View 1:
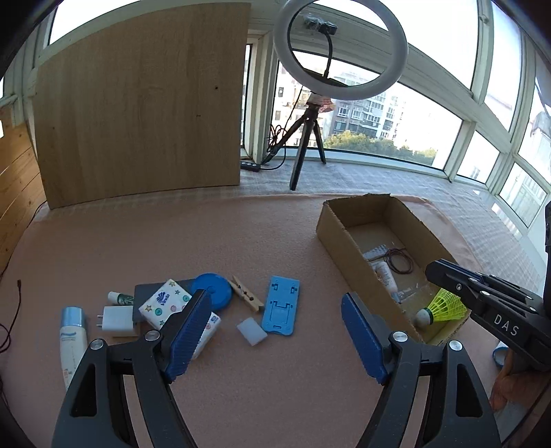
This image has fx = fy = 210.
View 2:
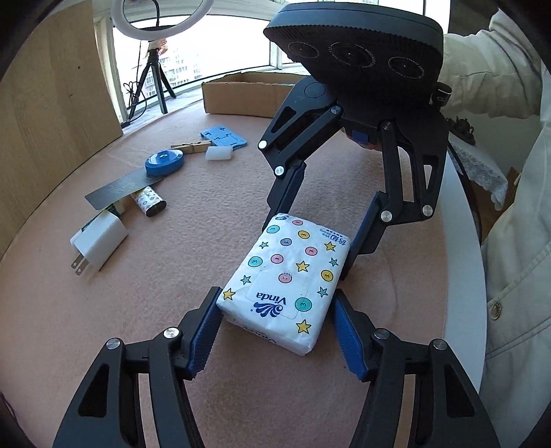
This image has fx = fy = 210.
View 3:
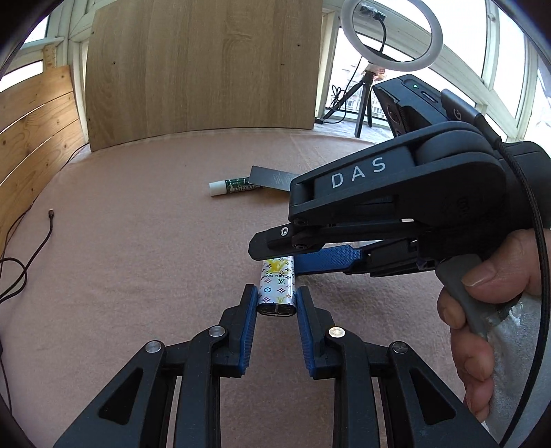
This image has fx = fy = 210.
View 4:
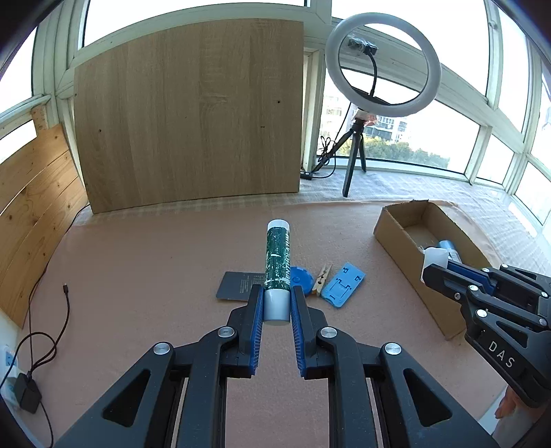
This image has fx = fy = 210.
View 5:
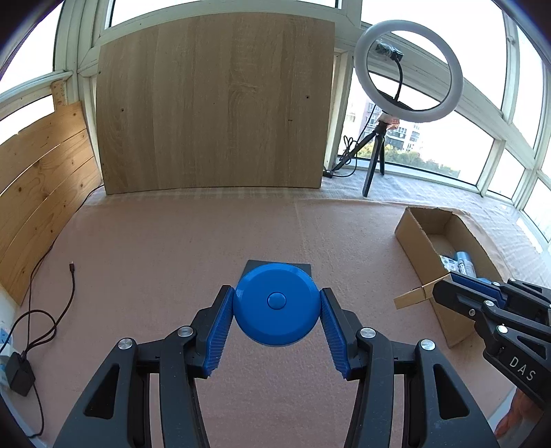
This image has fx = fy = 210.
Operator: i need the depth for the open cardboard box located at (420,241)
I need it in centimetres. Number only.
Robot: 29.9
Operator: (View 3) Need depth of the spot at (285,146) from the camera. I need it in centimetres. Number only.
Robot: 35.6
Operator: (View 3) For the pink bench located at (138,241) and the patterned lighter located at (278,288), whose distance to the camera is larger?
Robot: pink bench
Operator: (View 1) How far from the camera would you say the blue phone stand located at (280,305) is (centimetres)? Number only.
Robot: 25.1
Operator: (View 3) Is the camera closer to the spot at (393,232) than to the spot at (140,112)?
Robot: Yep.
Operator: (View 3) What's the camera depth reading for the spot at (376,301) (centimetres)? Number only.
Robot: 16.0
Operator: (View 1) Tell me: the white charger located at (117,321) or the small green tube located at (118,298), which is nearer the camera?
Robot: white charger
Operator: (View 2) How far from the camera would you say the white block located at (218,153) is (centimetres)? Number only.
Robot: 23.3
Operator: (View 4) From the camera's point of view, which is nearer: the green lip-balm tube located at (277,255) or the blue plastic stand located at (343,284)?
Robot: green lip-balm tube
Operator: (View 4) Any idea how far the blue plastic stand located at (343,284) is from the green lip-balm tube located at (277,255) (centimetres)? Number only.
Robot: 20.3
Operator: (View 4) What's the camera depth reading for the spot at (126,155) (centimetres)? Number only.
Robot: 36.7
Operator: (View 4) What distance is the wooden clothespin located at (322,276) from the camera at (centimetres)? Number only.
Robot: 30.3
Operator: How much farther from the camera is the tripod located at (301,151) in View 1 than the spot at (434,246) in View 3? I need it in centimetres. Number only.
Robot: 35.4
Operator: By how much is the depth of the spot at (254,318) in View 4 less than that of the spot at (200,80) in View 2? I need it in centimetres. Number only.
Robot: 52.7
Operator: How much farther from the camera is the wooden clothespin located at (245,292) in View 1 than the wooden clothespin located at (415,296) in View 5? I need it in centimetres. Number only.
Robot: 10.8
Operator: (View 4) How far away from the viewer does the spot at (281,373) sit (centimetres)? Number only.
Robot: 20.8
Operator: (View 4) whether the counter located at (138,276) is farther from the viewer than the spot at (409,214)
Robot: Nope.
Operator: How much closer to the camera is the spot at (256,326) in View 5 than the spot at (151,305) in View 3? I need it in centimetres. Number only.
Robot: 3.3
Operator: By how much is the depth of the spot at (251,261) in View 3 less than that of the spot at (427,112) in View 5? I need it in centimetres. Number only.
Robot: 15.6
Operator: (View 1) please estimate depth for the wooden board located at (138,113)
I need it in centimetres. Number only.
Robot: 30.1
